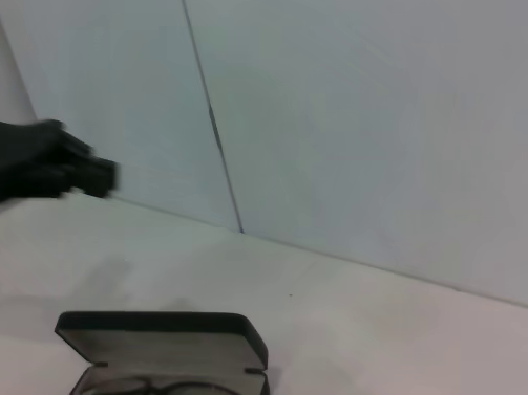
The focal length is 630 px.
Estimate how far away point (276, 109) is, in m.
0.61
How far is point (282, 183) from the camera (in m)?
0.65
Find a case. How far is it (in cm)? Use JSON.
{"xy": [161, 332], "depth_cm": 46.4}
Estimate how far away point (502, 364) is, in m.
0.48
